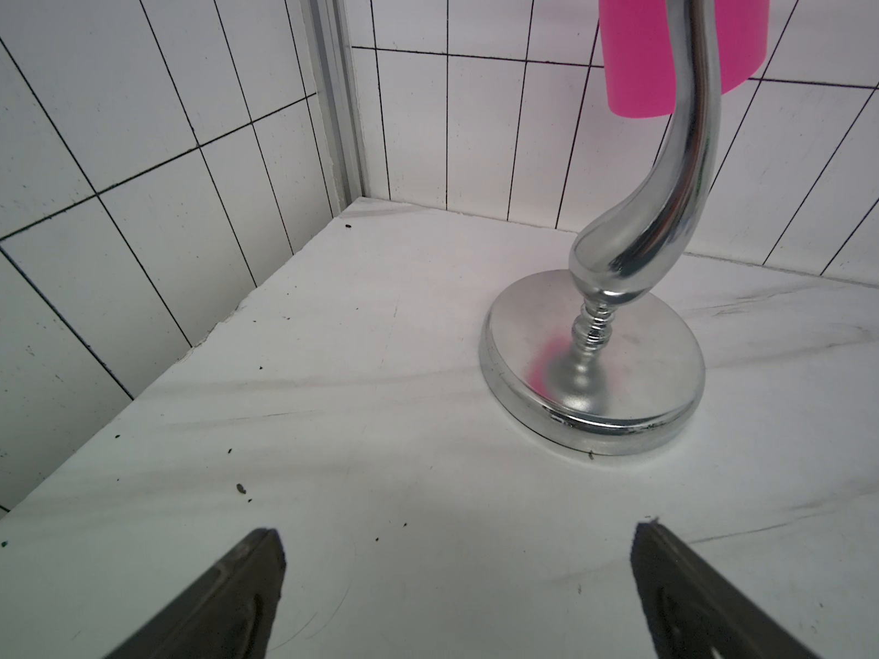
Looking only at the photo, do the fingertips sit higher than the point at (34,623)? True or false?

True

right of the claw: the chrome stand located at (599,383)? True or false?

True

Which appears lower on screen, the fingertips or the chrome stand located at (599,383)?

The fingertips

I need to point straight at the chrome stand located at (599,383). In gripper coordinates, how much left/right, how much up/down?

Right by 9.2 centimetres, then down by 3.7 centimetres

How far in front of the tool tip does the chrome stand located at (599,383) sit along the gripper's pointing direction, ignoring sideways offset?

12.1 centimetres

